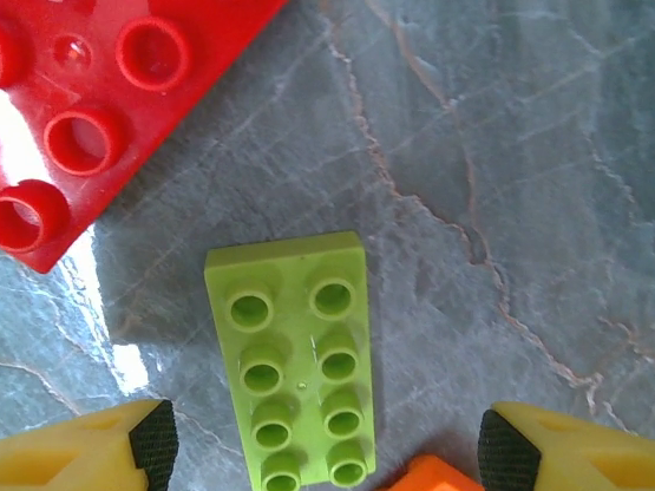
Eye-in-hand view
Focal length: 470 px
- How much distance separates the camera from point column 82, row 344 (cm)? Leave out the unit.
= 10
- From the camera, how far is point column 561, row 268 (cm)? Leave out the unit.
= 11
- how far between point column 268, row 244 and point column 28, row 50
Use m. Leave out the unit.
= 0.05
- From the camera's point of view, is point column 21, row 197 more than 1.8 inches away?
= yes
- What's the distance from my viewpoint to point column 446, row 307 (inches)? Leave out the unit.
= 4
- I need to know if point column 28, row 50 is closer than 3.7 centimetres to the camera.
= no
